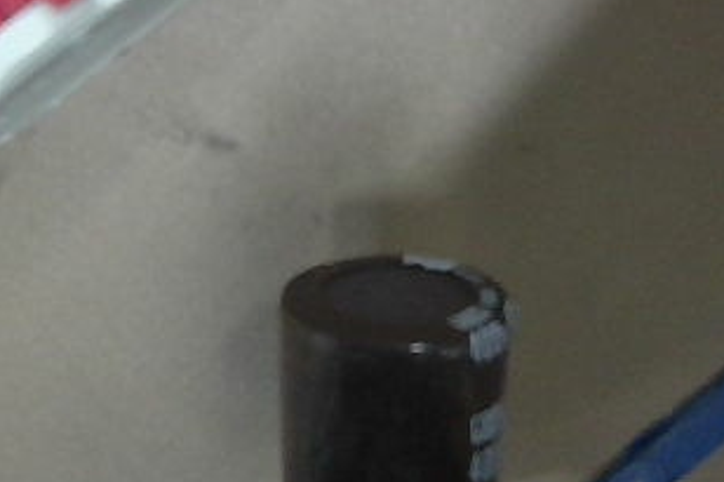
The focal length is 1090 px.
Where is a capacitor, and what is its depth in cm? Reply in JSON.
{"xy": [398, 339], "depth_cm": 12.8}
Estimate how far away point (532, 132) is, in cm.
15.5
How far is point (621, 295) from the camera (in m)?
0.160
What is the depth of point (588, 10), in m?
0.148
